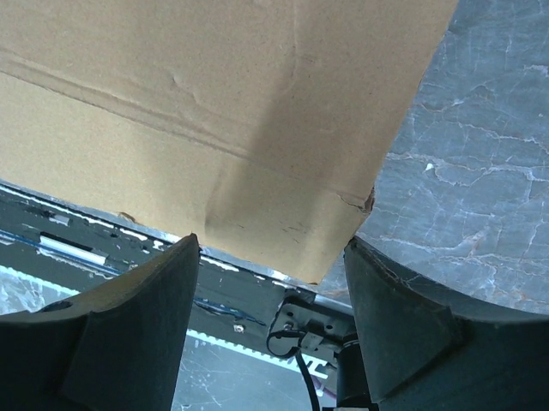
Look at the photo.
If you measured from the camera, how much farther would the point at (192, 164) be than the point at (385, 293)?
3.1cm
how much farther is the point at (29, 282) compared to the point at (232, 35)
28.3cm
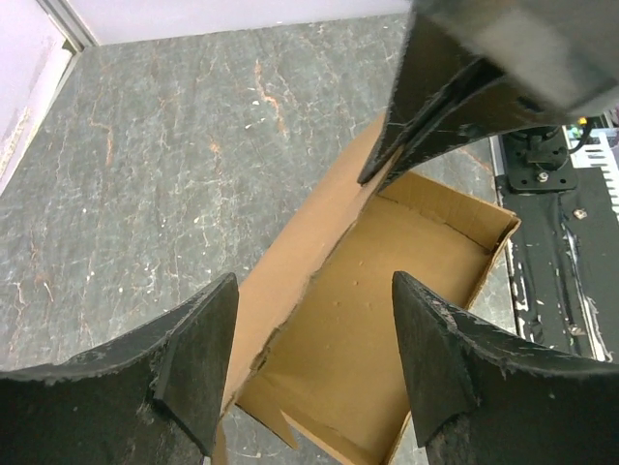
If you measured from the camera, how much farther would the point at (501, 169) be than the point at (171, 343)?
36.0cm
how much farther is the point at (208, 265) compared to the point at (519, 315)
8.5cm
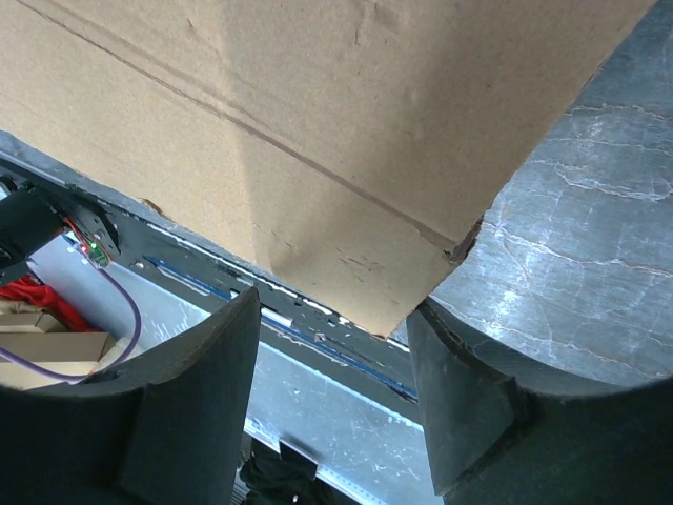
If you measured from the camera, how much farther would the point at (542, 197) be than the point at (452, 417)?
8.5cm
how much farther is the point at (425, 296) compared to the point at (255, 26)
3.9cm
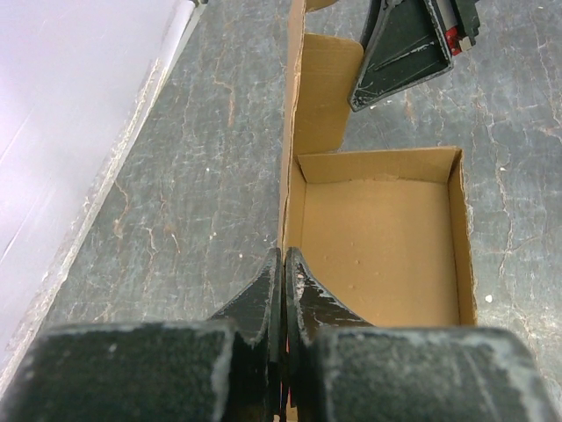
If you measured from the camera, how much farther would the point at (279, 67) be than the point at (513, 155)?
15.3cm
